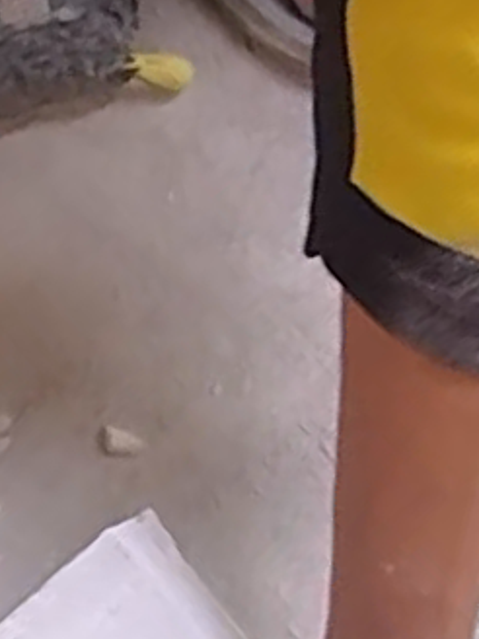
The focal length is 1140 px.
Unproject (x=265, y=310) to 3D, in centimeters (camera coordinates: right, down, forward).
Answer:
(1.1, -0.4, 46.8)

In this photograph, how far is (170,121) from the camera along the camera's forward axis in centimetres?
48.5

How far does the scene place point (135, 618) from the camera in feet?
1.177

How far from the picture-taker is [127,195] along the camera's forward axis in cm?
48.7

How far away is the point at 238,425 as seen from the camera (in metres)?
0.466

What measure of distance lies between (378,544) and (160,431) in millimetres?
194

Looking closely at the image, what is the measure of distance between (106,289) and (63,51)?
0.326 feet

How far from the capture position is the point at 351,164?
246 mm

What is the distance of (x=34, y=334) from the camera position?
0.480 m

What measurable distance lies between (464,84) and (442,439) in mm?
88

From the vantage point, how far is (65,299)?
48.3cm

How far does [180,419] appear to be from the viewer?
0.469 metres

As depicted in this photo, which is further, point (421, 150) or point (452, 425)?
point (452, 425)

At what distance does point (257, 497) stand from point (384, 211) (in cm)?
23.9

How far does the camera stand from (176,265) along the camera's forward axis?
48.1 cm

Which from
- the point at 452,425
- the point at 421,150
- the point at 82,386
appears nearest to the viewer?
the point at 421,150

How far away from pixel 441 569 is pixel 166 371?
0.704ft

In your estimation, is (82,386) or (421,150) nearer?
(421,150)

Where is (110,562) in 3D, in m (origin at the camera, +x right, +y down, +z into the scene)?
(-0.040, 0.074, 0.362)

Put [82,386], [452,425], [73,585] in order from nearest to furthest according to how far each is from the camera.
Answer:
[452,425]
[73,585]
[82,386]

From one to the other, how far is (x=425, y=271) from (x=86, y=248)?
265mm

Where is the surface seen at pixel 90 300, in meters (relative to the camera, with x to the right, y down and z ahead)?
(-0.062, -0.008, 0.482)
